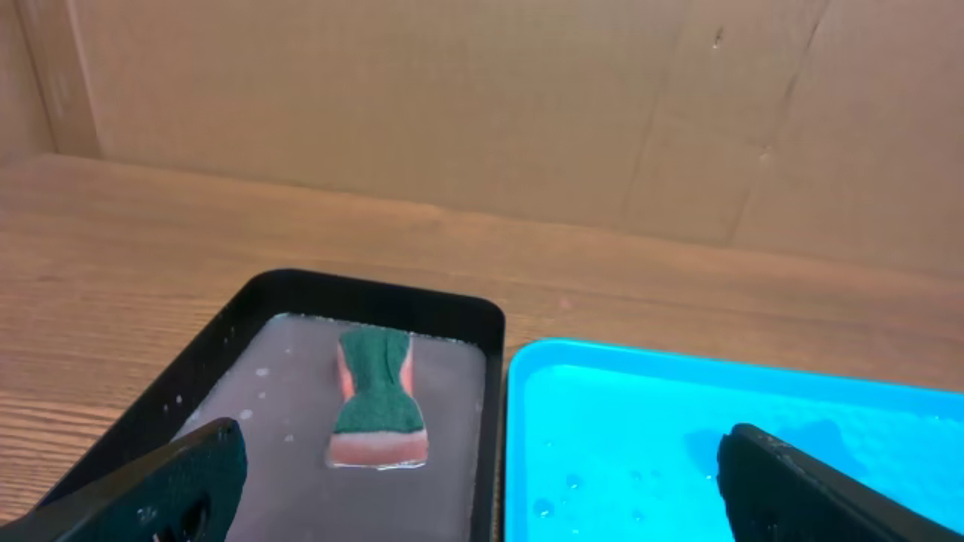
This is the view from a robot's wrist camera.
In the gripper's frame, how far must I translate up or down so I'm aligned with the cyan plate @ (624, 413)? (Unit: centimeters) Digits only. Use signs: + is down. +16.3
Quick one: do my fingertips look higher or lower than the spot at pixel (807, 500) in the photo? higher
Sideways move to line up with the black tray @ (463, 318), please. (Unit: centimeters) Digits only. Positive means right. -1.6
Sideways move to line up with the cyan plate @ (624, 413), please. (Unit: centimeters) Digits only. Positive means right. +9.7
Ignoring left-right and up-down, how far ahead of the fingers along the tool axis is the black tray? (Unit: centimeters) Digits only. 24.6
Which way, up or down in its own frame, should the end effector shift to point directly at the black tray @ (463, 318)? down
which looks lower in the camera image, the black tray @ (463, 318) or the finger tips the finger tips
